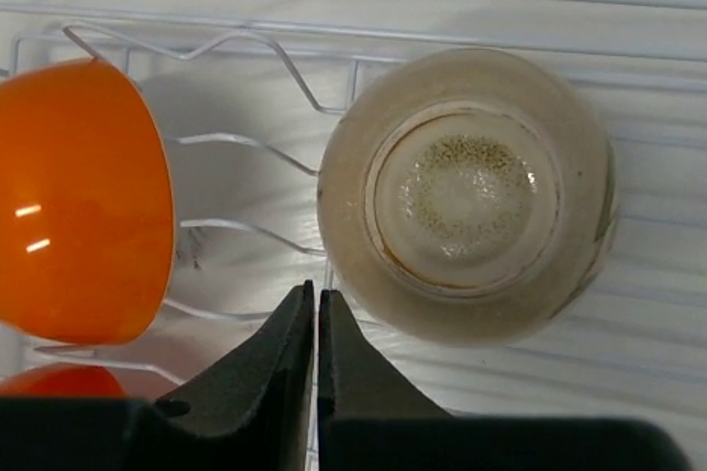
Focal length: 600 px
> Check whether the width of the beige bowl at [469, 172] is under 7cm.
nope
> Which one is closer up, the orange bowl at [47, 207] or the dish rack?
The orange bowl is the nearer one.
> Range to the beige bowl at [469, 172]?
18.0cm.
